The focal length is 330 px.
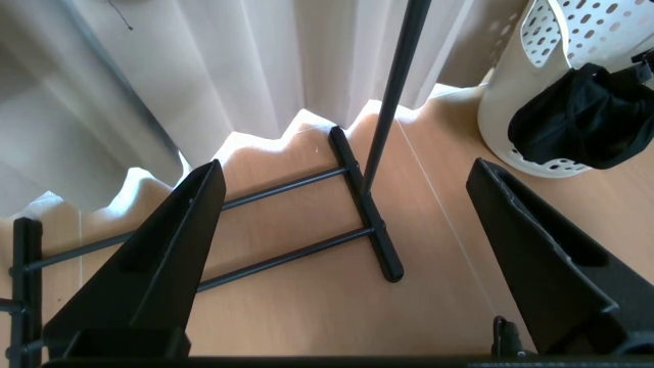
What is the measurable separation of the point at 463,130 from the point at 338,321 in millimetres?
609

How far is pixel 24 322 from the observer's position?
0.675m

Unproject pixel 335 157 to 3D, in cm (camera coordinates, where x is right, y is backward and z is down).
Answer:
(3.1, -87.6, -7.2)

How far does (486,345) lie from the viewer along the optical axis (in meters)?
0.682

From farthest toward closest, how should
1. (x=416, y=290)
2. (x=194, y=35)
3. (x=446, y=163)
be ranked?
(x=446, y=163) → (x=416, y=290) → (x=194, y=35)

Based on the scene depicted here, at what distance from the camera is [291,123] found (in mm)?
910

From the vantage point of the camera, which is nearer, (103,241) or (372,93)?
(103,241)

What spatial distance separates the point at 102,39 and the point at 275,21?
280mm

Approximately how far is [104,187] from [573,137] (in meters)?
0.979

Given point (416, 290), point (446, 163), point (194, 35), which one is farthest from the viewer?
point (446, 163)

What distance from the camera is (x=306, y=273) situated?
2.445 ft

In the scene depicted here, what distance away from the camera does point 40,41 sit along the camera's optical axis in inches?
17.44

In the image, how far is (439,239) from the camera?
2.571 feet

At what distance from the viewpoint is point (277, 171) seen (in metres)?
0.862

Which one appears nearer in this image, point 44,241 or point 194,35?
point 194,35

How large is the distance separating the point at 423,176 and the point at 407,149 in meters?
0.087

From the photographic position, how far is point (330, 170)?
84.4 centimetres

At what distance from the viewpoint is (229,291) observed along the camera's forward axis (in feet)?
2.379

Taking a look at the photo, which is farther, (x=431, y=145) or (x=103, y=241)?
(x=431, y=145)

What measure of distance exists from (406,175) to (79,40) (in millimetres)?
702

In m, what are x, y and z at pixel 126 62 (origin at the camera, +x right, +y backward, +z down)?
(-0.293, -0.494, -0.182)

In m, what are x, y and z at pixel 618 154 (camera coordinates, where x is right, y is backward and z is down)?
(0.496, -0.556, -0.051)

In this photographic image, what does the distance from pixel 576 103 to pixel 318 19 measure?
477mm
